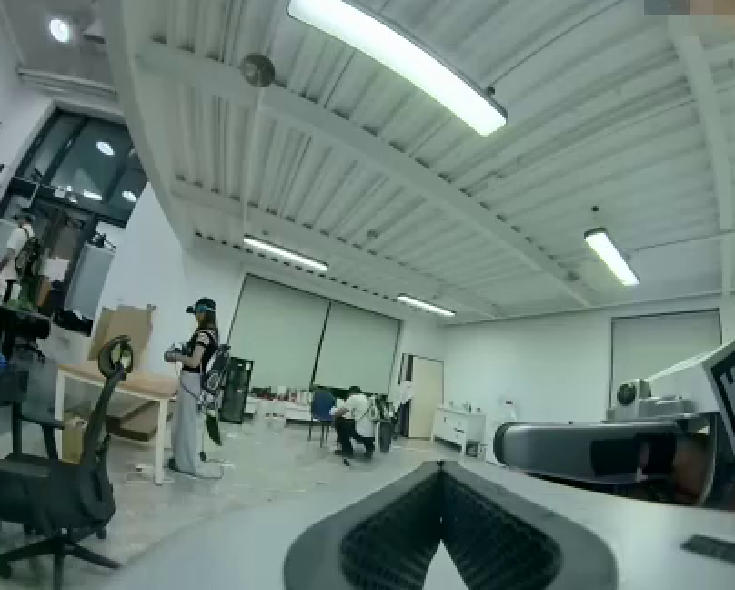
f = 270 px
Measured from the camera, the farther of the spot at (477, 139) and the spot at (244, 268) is the spot at (244, 268).
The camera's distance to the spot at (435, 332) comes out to 5.8 metres.
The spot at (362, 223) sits 3.4 metres from the camera.
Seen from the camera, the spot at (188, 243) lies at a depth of 4.8 metres.
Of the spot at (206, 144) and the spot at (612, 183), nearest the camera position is the spot at (612, 183).
